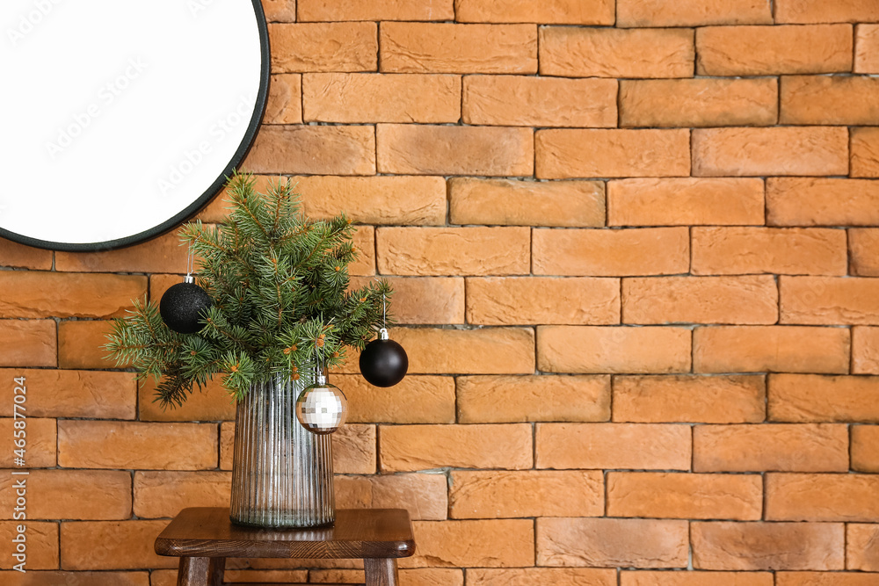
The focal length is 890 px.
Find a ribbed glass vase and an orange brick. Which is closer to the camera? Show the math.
Ribbed glass vase: pixel (279, 461), depth ≈ 112.7 cm
Orange brick: pixel (464, 350), depth ≈ 134.6 cm
Depths: 112.7 < 134.6
Answer: ribbed glass vase
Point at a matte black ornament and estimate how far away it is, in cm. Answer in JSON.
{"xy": [383, 361], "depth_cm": 111.7}
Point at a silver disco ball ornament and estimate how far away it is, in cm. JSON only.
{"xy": [322, 407], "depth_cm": 106.7}
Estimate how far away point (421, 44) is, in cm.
135.1
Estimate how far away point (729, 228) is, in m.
1.35
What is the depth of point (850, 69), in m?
1.35
